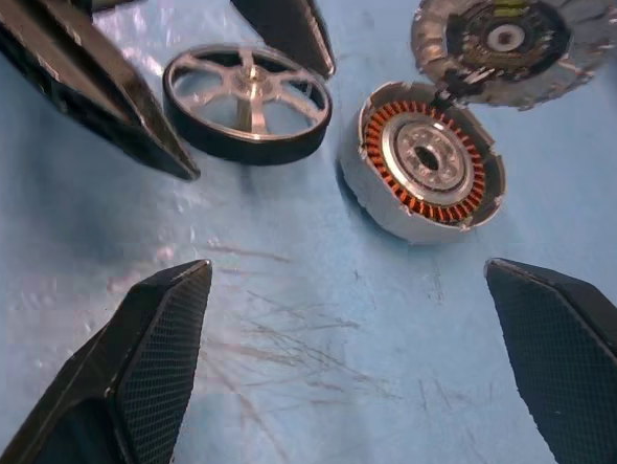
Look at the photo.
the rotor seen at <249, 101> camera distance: 198 millimetres
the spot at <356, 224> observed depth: 229 millimetres
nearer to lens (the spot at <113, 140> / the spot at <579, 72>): The spot at <113, 140>
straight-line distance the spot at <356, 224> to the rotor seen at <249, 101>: 87 millimetres
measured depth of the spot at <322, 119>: 199 millimetres
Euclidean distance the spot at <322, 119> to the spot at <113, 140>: 111 millimetres
